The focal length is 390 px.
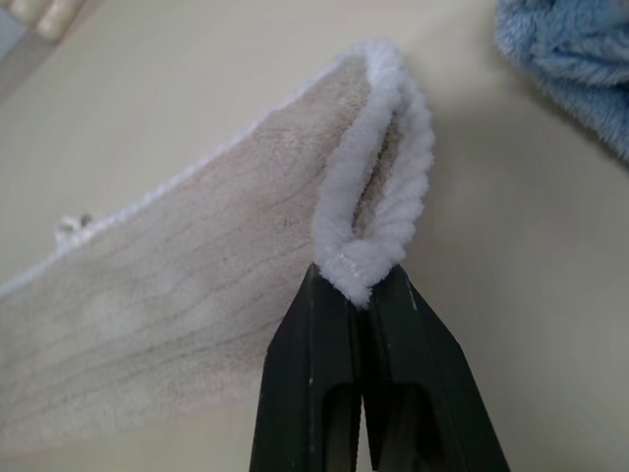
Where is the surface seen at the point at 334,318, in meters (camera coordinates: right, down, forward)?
(0.004, 0.014, 0.067)

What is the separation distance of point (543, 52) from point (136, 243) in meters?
0.170

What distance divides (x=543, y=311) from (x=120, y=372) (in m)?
0.154

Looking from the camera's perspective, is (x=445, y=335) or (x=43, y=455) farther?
(x=43, y=455)

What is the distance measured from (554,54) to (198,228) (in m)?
0.129

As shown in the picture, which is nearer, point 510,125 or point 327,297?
point 327,297

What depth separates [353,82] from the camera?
0.134m

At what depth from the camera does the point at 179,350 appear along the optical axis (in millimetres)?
139

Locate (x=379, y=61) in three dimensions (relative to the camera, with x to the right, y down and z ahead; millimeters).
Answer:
(23, -59, 132)

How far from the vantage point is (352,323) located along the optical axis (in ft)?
0.223

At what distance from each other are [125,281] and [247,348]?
84mm

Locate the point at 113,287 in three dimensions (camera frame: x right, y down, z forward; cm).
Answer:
(-9.1, 2.4, 17.7)

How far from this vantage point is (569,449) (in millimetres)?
87

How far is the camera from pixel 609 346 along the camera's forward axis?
3.57 inches

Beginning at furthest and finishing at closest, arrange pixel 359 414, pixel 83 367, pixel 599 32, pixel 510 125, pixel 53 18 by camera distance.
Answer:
pixel 53 18, pixel 83 367, pixel 510 125, pixel 599 32, pixel 359 414

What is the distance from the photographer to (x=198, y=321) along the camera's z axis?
0.137 metres

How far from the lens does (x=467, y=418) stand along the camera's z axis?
2.25 inches

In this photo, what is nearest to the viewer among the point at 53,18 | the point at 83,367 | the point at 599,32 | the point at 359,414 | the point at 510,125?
the point at 359,414

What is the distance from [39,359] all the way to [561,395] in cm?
22.6

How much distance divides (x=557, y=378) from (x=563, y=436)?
0.013m

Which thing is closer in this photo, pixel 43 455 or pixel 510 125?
pixel 510 125

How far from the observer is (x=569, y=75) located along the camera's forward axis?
0.102m

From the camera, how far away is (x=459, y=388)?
0.198 ft
